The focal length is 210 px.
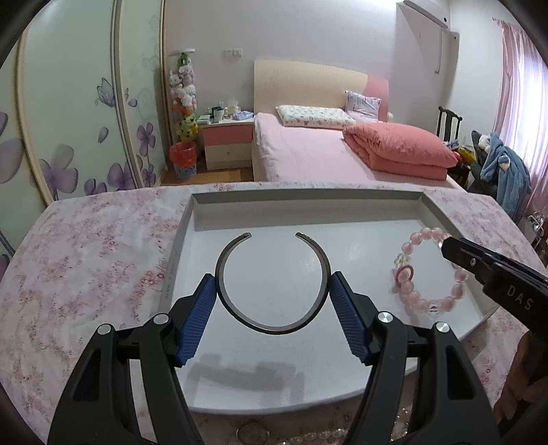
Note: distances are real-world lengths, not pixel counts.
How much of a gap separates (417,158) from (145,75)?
2049mm

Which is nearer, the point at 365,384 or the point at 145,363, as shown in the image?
the point at 145,363

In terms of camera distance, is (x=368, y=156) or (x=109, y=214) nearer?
(x=109, y=214)

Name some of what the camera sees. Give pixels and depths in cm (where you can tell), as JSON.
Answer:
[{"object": "pink beaded bracelet", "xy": [428, 270]}, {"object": "small ring", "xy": [252, 432]}, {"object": "open metal bangle", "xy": [272, 284]}, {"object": "pink bed", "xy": [308, 154], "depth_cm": 118.1}, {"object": "pink floral cloth", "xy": [86, 260]}, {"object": "shallow white tray", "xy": [192, 219], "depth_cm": 22.1}]

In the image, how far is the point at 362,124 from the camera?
119.8 centimetres

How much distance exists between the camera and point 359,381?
11.3cm

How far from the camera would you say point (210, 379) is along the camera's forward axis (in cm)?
11.3

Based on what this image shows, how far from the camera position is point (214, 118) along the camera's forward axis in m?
1.686

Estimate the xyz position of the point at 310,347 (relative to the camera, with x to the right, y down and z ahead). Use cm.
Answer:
(2.8, 9.4, 13.7)

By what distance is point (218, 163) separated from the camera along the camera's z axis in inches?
73.45

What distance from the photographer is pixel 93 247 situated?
19.5cm

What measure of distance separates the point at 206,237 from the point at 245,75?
2.029 m

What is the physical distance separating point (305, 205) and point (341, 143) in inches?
51.81

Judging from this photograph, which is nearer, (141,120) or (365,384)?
(365,384)

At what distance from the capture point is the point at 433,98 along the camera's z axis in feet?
6.080

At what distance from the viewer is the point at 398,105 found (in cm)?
193.7

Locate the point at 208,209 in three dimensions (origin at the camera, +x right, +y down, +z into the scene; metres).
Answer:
(-0.074, -0.015, 0.233)

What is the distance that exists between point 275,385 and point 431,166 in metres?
1.453
